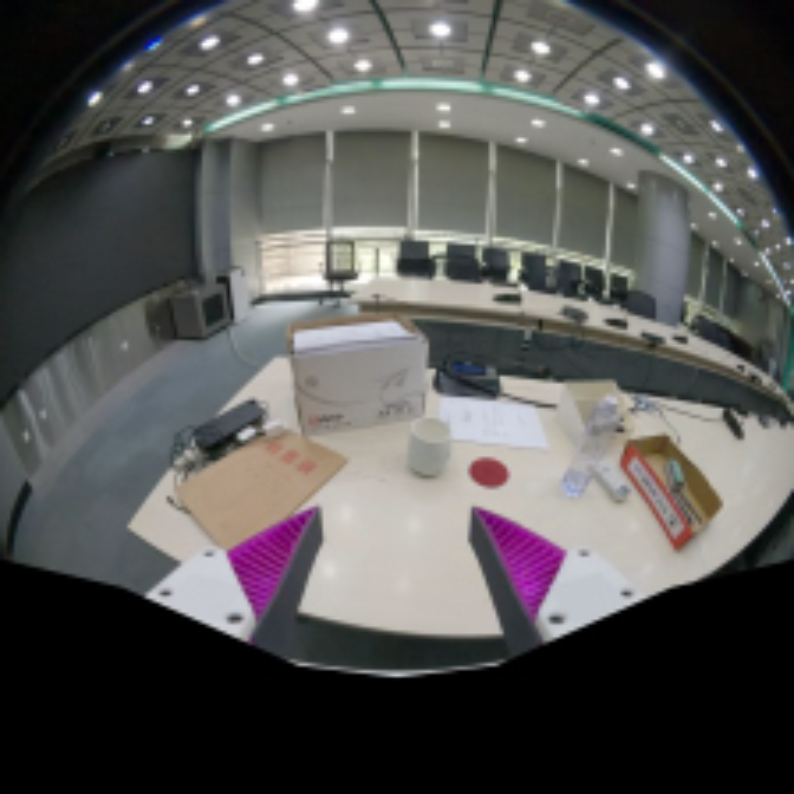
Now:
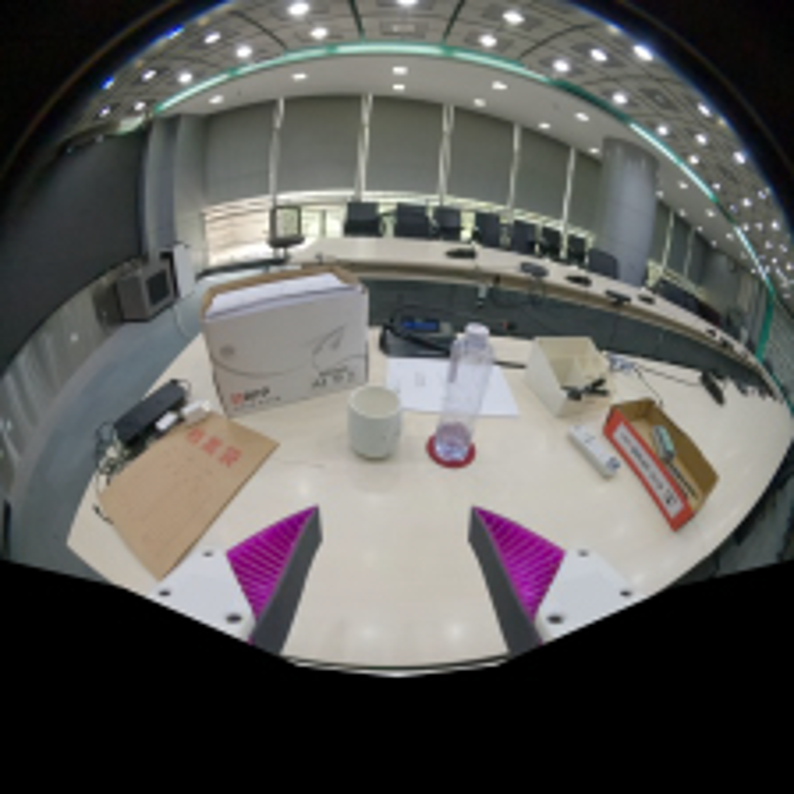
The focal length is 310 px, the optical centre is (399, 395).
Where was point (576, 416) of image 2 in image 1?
[597, 450]
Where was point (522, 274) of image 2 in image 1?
[564, 318]
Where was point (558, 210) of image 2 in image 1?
[600, 249]
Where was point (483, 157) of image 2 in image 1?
[528, 196]
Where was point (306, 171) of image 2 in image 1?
[359, 207]
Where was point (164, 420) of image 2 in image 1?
[245, 432]
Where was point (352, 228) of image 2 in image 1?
[405, 267]
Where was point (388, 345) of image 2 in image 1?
[440, 384]
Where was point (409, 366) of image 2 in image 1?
[459, 404]
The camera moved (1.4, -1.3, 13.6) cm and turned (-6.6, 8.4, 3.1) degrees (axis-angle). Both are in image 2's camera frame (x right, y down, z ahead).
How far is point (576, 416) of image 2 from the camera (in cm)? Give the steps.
In image 1: (597, 450)
Lens distortion: too large to triangulate
Estimated depth: about 65.2 cm
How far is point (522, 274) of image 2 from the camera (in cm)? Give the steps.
In image 1: (564, 318)
Lens distortion: too large to triangulate
Estimated depth: about 180.0 cm
